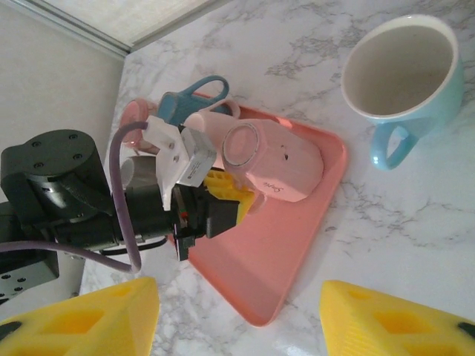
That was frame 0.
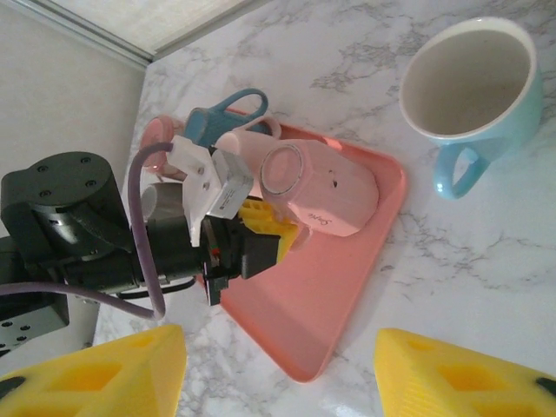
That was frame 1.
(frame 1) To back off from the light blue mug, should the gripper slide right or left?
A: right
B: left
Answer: B: left
